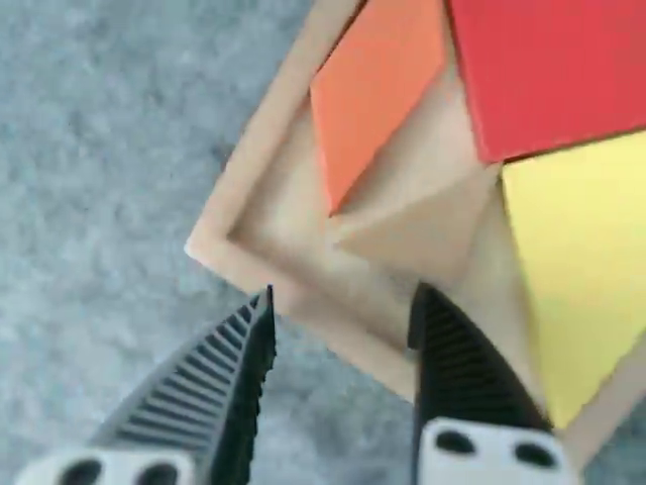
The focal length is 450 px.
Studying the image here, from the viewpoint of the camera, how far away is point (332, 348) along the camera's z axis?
134 millimetres

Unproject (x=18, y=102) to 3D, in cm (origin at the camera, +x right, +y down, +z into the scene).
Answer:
(-9.8, -4.6, 14.7)

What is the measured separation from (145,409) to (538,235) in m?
0.098

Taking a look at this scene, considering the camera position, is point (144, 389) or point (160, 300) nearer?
point (144, 389)

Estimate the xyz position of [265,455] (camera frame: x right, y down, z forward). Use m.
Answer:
(-0.018, 0.066, 0.145)

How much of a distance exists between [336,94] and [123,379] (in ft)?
0.368

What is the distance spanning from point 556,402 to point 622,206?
2.08 inches

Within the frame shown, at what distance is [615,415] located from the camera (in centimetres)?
11.9

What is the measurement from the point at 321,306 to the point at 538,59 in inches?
3.32

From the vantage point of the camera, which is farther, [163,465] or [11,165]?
[11,165]

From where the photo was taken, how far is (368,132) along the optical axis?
4.62 inches

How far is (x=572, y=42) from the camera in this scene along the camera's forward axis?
0.352 feet

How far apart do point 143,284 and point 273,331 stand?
0.163 feet

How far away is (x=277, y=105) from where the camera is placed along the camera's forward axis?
5.09 inches

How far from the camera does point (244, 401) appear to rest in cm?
9.6

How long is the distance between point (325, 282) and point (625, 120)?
0.085 metres

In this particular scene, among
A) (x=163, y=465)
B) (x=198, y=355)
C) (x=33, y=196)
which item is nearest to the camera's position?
(x=163, y=465)

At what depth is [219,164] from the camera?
13.7 cm

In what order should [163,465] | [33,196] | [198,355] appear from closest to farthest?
[163,465]
[198,355]
[33,196]

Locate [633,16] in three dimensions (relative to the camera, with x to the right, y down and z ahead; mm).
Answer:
(71, -53, 104)

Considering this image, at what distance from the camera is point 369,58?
11.5 cm

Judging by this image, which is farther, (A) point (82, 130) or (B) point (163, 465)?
(A) point (82, 130)

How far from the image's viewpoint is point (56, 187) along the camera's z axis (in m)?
0.147
